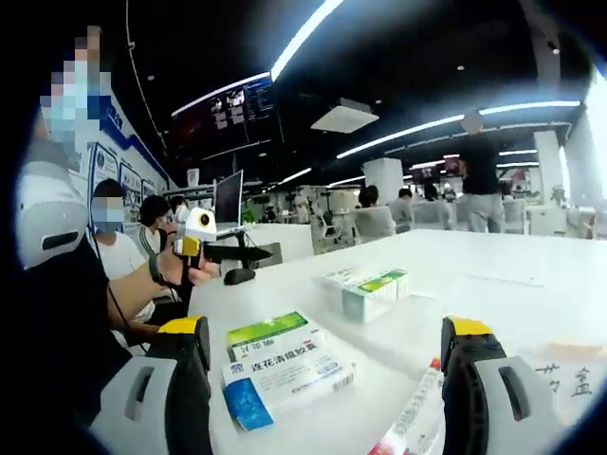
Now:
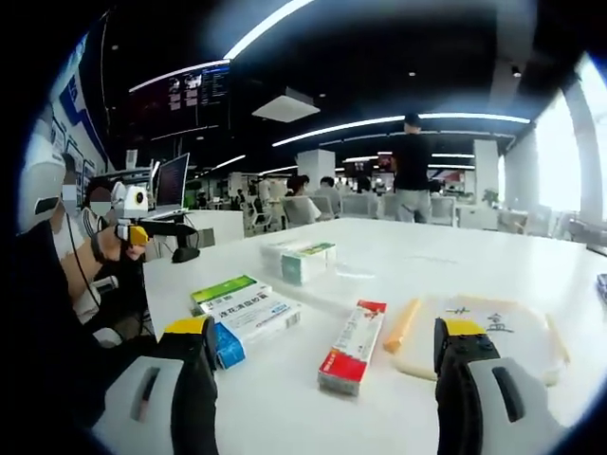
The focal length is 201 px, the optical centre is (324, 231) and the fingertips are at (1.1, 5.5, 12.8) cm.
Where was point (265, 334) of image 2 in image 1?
[303, 403]
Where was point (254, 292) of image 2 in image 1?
[301, 339]
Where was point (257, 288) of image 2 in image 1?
[306, 333]
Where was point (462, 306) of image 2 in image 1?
[551, 360]
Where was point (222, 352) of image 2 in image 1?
[243, 418]
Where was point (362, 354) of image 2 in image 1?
[422, 447]
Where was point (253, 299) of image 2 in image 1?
[298, 349]
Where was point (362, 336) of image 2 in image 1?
[428, 418]
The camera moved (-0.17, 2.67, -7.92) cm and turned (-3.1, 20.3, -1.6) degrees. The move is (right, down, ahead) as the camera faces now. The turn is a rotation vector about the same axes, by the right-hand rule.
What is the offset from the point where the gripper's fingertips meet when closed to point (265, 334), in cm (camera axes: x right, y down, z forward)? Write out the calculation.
Same point in image 1: (303, 403)
Lens distortion: too large to triangulate
Depth by eye ≈ 20.5 cm
Right of the camera ≈ -6.8 cm
Down from the camera ≈ 12.1 cm
Offset = (right, down, depth) - fingertips = (-6.8, 12.1, 20.5) - (1.1, 5.5, 12.8) = (-7.9, 6.6, 7.7) cm
Between the fingers? no
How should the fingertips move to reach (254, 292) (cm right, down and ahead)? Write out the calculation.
Same point in image 1: (301, 339)
Lens distortion: too large to triangulate
Depth by eye ≈ 28.9 cm
Right of the camera ≈ -10.8 cm
Down from the camera ≈ 9.5 cm
Offset = (right, down, depth) - fingertips = (-10.8, 9.5, 28.9) - (1.1, 5.5, 12.8) = (-11.9, 4.0, 16.1) cm
Between the fingers? no
